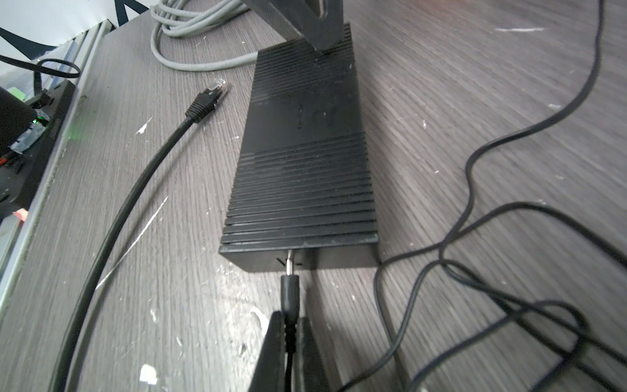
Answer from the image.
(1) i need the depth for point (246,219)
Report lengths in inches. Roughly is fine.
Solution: Maybe 4 inches.
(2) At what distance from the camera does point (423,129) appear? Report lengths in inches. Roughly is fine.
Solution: The camera is 5 inches from point (423,129).
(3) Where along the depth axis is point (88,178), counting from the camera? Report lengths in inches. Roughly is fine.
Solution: The camera is 8 inches from point (88,178).
